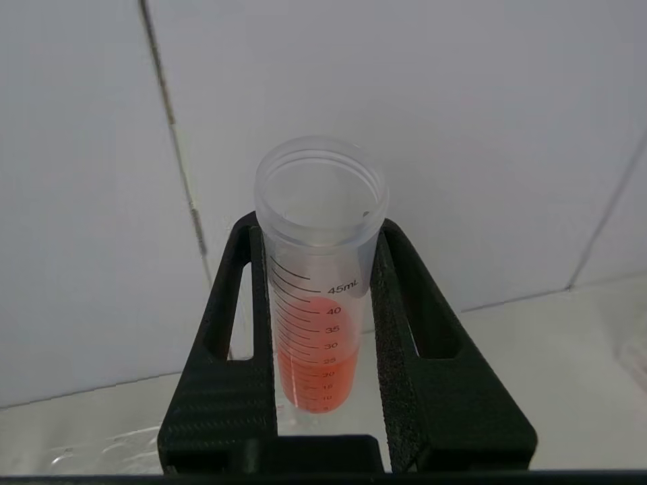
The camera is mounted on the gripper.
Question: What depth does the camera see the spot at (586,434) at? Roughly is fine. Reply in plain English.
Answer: The z-distance from the camera to the spot at (586,434) is 41 cm.

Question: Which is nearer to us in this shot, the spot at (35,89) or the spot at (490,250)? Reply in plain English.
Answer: Out of the spot at (35,89) and the spot at (490,250), closest to the camera is the spot at (35,89).

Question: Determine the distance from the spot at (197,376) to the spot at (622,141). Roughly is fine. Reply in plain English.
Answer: A string stretched from the spot at (197,376) to the spot at (622,141) would measure 44 cm.

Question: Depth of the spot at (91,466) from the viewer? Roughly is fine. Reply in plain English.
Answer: The scene depth at the spot at (91,466) is 38 cm.

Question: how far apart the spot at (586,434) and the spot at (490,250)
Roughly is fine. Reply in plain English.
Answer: The straight-line distance between the spot at (586,434) and the spot at (490,250) is 18 cm.

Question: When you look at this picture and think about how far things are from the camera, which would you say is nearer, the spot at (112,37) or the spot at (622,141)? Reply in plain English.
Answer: In this photo, of the spot at (112,37) and the spot at (622,141), the one closer to the camera is the spot at (112,37).

